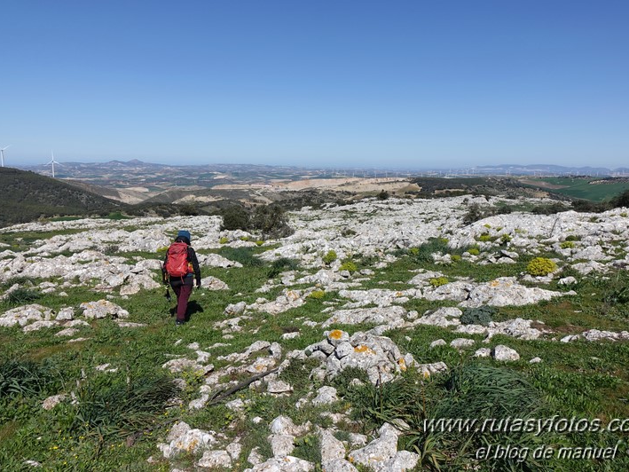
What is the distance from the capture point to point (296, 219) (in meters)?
46.2

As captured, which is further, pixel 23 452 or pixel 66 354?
pixel 66 354

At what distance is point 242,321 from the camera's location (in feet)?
37.8

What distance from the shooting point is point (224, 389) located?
22.8 ft

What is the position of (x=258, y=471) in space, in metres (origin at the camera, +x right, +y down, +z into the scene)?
(-0.76, 3.20, 4.58)

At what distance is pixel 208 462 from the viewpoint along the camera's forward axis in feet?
16.3

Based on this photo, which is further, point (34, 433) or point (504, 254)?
point (504, 254)

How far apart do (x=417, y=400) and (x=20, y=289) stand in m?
16.1

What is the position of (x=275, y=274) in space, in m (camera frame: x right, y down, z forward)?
(-2.12, 2.12, 18.42)

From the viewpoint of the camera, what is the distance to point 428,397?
564 centimetres

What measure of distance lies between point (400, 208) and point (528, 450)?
5097cm

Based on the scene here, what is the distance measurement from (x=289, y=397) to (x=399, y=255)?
15548mm

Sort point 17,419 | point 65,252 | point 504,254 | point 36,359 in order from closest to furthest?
point 17,419 → point 36,359 → point 504,254 → point 65,252

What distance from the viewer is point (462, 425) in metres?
5.04

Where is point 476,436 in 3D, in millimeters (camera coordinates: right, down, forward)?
(2368, 2932, 4851)

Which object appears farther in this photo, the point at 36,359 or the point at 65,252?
the point at 65,252

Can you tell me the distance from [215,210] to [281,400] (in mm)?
65777

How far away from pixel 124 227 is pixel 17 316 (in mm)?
30808

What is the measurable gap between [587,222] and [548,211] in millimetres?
20464

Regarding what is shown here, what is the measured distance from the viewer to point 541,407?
17.1 feet

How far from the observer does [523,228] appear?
22.0 metres

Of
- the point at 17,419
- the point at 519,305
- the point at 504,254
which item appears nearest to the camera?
the point at 17,419

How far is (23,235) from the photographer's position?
1346 inches
